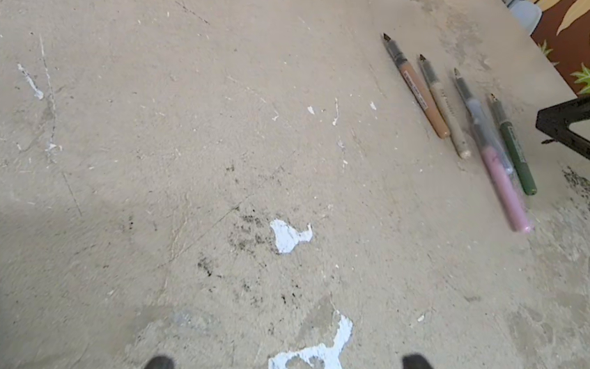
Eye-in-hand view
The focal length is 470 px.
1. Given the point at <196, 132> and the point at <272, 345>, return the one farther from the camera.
point at <196, 132>
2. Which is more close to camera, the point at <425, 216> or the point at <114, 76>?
point at <114, 76>
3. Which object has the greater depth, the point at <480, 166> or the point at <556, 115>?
point at <480, 166>
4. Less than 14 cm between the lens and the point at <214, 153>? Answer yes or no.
No
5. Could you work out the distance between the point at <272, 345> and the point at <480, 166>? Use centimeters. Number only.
27.7
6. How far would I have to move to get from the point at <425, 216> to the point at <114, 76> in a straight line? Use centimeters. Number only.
24.5
